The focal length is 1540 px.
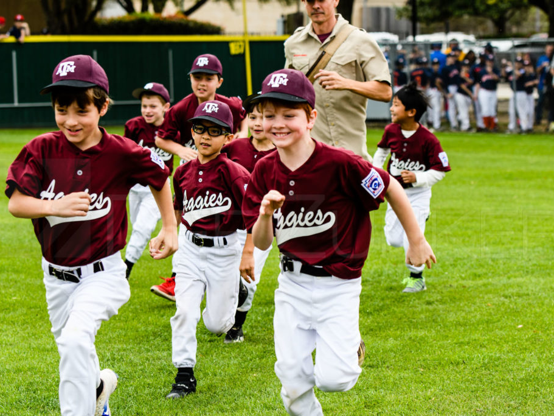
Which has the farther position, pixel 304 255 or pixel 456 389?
pixel 456 389

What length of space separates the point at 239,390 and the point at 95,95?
9.27 feet

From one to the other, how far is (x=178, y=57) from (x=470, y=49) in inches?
447

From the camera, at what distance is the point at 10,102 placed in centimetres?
5322

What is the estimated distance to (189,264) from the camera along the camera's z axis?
1206 centimetres

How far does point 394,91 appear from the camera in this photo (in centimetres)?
5131

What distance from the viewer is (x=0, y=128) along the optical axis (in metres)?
53.2

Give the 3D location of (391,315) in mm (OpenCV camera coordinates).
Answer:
(1107, 1043, 14937)

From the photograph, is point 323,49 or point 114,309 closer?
point 114,309

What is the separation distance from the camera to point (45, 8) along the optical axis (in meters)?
62.5

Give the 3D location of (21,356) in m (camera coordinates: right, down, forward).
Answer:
(-2.06, 1.20, 12.43)

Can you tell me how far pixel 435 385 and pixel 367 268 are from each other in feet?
26.2

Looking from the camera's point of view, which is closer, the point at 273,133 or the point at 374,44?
the point at 273,133

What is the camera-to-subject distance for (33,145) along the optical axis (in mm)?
9306

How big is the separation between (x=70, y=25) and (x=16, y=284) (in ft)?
168

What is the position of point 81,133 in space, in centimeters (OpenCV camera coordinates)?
(-117, -44, 922)

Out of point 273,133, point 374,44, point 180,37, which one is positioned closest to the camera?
point 273,133

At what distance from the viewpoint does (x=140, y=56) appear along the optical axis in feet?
184

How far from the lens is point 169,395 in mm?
10836

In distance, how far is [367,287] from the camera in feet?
56.4

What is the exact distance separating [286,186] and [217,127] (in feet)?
10.5

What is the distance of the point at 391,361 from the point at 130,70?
44710 millimetres

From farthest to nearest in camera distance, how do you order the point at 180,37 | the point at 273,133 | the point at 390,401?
the point at 180,37
the point at 390,401
the point at 273,133
